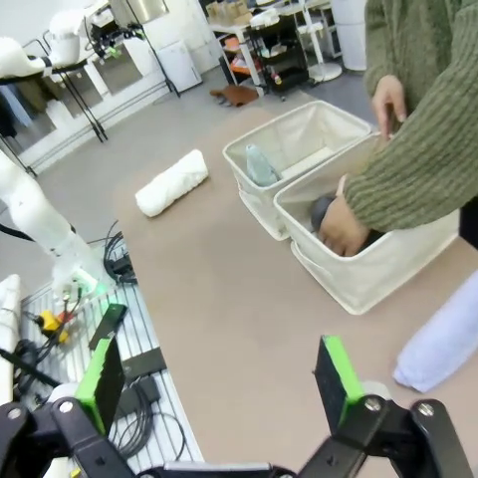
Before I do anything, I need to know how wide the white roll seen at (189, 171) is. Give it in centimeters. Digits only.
8.5

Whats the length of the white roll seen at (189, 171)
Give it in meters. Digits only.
0.213

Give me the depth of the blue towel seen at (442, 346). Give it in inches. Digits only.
15.9

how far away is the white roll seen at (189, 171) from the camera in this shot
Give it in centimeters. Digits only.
94.8

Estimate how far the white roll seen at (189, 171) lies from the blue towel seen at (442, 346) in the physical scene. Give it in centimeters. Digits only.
73.8

